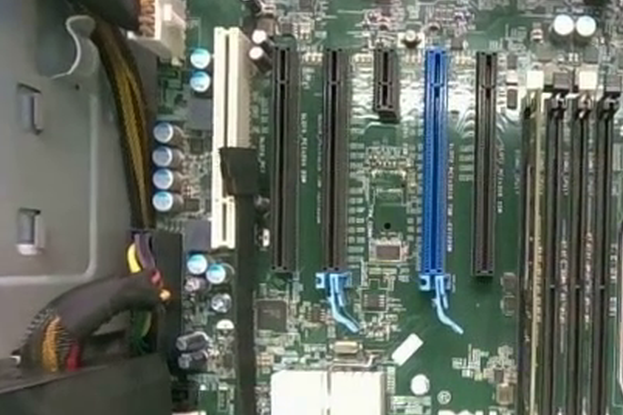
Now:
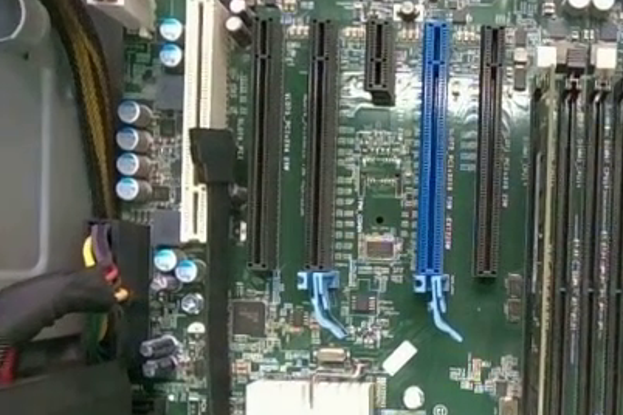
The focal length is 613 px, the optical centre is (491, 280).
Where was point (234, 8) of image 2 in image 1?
[256, 39]
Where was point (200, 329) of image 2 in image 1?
[228, 325]
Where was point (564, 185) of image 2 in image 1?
[552, 192]
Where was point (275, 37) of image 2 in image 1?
[292, 64]
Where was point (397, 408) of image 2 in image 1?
[405, 394]
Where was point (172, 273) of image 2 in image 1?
[203, 276]
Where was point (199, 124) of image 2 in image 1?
[226, 143]
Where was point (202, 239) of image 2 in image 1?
[230, 245]
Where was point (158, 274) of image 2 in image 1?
[191, 277]
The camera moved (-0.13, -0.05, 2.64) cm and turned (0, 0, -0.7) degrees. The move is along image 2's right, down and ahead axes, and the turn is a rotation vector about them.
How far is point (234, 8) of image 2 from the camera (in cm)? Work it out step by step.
In image 1: (256, 39)
Lens distortion: small
Corrected for the turn = (256, 39) rotated by (0, 0, 0.7) degrees = (259, 36)
Disparity in y = 36 - 8 = 28 px
Pixels from centre = 36 - 280 = -244 px
Depth = (focal length * move down - pixels from centre * move ahead) / disparity = (613 * (-0.05) - (-244) * 2.64) / 28 = (-30.65 - (-644.16)) / 28 = 613.51 / 28 = 21.9 cm
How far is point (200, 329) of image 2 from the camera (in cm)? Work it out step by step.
In image 1: (228, 325)
Lens distortion: small
Corrected for the turn = (228, 325) rotated by (0, 0, 0.7) degrees = (227, 322)
Disparity in x = 227 - 200 = 27 px
Pixels from centre = 227 - 491 = -264 px
Depth = (focal length * move right - pixels from centre * move ahead) / disparity = (613 * (-0.13) - (-264) * 2.64) / 27 = (-79.69 - (-696.96)) / 27 = 617.27 / 27 = 22.9 cm
